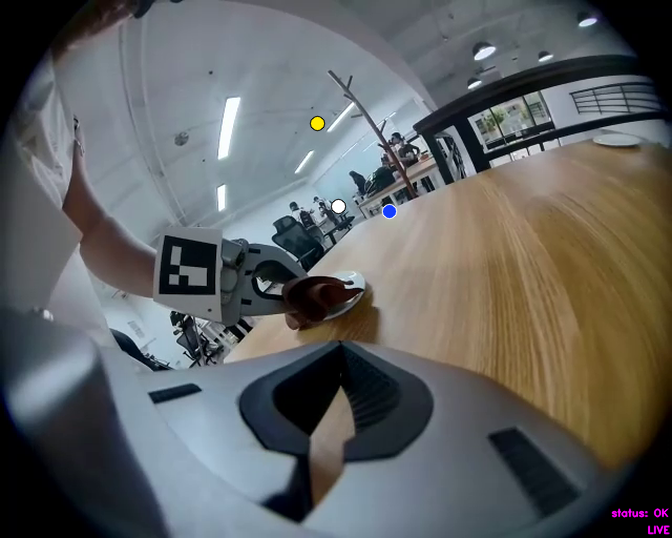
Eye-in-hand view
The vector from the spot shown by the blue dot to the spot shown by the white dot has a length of 5336 millimetres.
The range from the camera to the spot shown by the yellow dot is 3909 millimetres.
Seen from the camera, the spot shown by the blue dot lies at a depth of 647 millimetres.
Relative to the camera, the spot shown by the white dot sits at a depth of 5620 millimetres.
